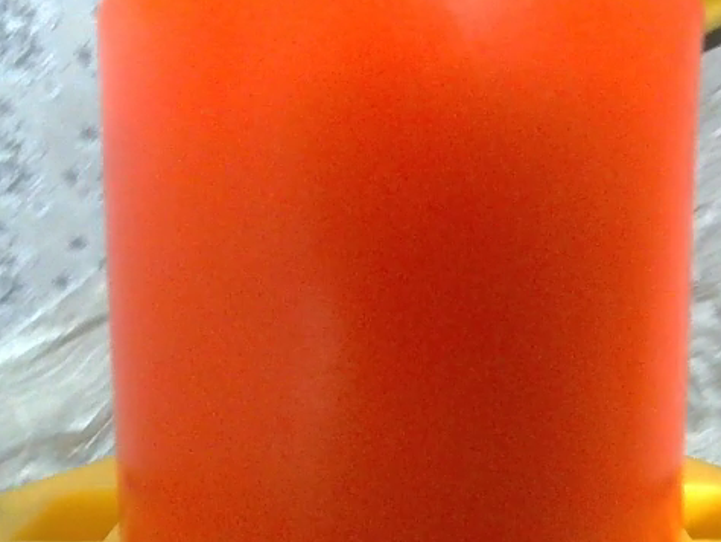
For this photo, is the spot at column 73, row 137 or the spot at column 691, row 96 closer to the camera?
spot at column 691, row 96
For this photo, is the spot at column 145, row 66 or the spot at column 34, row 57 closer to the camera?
spot at column 145, row 66
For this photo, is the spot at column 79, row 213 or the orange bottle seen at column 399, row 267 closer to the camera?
orange bottle seen at column 399, row 267
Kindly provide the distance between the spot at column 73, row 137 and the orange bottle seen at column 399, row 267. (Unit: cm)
45.2
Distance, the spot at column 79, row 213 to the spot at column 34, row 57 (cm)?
11.7
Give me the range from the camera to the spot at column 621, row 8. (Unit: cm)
4.5
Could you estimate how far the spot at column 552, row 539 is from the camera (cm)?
4.9
